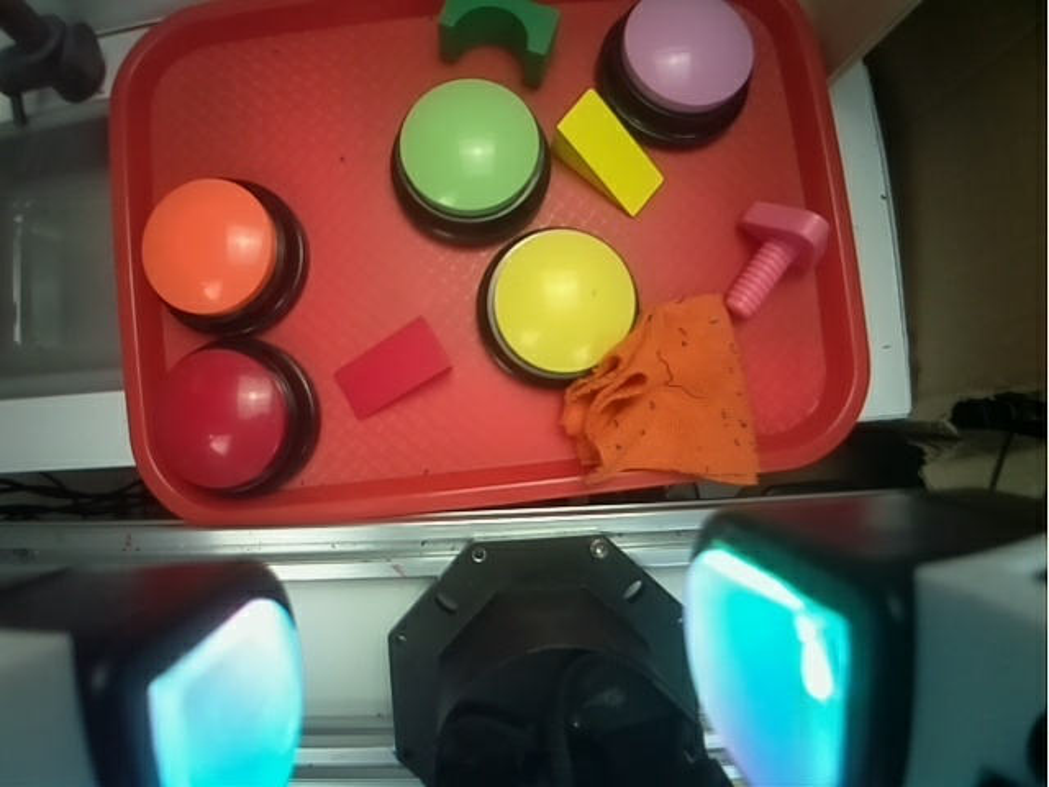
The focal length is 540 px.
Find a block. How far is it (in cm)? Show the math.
Position in the image: (394, 366)
Opposite edges: (347, 399), (438, 340)
Size in pixels = √((438 − 347)² + (399 − 340)²) = 108 px
True size ≈ 6.1 cm
Distance = focal length × true size / size in pixels = 540 × 6.1 / 108 = 30.5 cm
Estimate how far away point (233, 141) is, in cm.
30.8
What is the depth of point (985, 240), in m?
0.269
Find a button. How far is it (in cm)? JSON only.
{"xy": [227, 417], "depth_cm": 26.3}
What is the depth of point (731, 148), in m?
0.311
